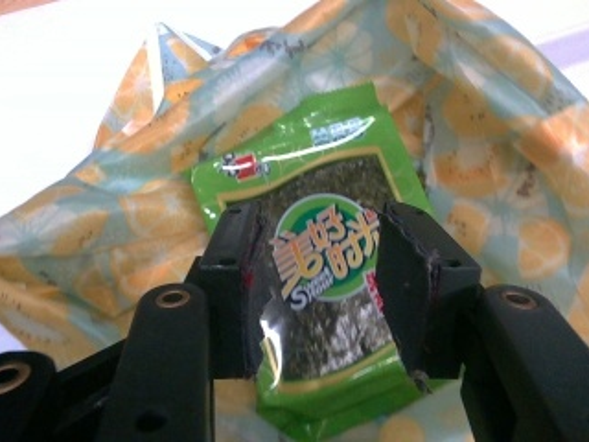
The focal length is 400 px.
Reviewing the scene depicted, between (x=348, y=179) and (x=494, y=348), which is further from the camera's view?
(x=348, y=179)

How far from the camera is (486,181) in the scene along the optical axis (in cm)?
19.5

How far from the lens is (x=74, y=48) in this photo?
27.7cm

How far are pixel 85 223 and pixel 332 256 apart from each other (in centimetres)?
11.0

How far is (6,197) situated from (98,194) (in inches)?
3.70

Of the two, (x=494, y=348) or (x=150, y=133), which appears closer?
(x=494, y=348)

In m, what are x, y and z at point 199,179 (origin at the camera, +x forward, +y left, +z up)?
(0.196, 0.047, 0.020)

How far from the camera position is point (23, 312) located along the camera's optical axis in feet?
0.429

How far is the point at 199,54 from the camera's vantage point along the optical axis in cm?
25.4

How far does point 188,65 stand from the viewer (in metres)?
0.251

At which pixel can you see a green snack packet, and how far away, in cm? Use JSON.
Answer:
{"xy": [319, 266], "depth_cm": 19.0}

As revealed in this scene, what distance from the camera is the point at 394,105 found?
22.5cm

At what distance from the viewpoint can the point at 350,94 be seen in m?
0.218

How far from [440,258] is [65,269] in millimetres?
164

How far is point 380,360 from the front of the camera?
0.178m

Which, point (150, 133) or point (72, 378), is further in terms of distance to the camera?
point (150, 133)

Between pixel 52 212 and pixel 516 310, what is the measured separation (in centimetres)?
16.5

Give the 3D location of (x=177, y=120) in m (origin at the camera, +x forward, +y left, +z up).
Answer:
(0.194, 0.057, 0.049)
